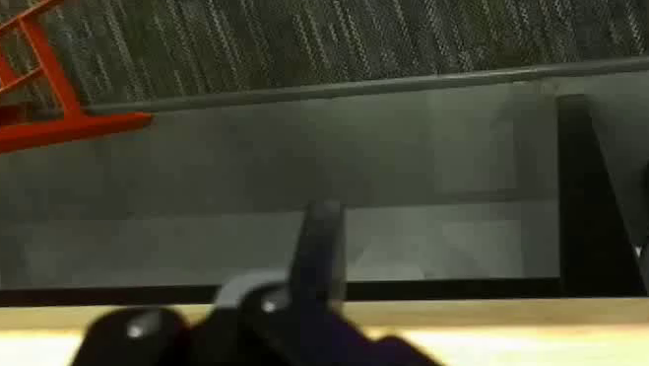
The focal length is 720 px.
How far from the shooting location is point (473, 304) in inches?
14.78

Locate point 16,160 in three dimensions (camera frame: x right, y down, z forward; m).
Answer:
(-0.652, -0.051, 1.635)

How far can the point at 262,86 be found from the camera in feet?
4.635

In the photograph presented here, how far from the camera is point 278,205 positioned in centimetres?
146.3

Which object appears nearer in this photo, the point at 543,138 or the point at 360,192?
the point at 543,138

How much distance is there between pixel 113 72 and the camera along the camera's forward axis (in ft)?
4.955

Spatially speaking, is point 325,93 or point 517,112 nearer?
point 517,112

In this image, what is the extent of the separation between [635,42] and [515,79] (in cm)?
21.4

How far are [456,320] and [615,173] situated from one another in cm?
98.4

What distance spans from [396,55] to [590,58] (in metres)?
0.347

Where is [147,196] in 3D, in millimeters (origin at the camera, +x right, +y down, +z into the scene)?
(-362, 27, 1553)

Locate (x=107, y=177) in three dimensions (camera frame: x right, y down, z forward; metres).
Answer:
(-0.446, -0.014, 1.572)

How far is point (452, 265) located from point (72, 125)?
73.3 centimetres

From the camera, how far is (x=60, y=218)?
5.365 feet

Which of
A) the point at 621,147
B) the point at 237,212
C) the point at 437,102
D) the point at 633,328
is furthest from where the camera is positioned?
the point at 237,212

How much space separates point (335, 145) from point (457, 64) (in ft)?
0.931

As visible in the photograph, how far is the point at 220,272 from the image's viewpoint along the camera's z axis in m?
1.536

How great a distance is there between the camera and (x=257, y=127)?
4.716 ft

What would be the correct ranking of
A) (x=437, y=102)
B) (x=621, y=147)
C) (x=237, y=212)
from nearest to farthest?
(x=621, y=147), (x=437, y=102), (x=237, y=212)

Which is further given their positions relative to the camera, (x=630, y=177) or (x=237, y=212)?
(x=237, y=212)

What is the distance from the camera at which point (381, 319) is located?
37.8cm

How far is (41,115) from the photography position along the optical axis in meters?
1.531
